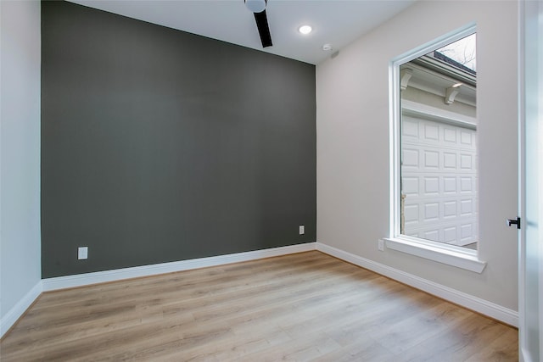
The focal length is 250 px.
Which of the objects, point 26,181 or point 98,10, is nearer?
point 26,181

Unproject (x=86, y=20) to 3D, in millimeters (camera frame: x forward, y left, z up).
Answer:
(2625, 1969, 1703)

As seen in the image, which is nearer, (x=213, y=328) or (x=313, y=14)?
(x=213, y=328)

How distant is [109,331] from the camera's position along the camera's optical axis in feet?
6.01

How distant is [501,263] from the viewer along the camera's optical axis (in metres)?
1.92

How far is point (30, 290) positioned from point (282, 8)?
3.65 m

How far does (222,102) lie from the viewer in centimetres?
331

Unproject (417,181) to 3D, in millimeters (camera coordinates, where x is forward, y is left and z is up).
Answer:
(3119, -1836, -11)

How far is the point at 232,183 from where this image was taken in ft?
11.0

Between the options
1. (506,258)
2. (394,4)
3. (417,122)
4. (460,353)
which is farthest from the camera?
(417,122)

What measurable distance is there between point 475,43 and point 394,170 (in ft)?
4.38

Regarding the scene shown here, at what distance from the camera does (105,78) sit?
271cm

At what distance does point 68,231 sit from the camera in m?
2.54

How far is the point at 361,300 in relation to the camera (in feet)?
7.52

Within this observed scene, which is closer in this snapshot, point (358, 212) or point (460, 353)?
point (460, 353)

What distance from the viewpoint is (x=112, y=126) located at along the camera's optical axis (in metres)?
2.73

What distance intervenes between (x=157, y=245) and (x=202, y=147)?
1.30 meters

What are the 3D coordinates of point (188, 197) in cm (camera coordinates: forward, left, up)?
(309, 104, -21)

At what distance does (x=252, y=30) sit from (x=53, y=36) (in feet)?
6.86

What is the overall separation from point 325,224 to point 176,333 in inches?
101

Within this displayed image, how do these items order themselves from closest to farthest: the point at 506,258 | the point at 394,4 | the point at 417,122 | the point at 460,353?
the point at 460,353 < the point at 506,258 < the point at 394,4 < the point at 417,122

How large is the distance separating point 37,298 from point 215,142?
2.36 metres

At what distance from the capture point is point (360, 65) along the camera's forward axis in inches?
126
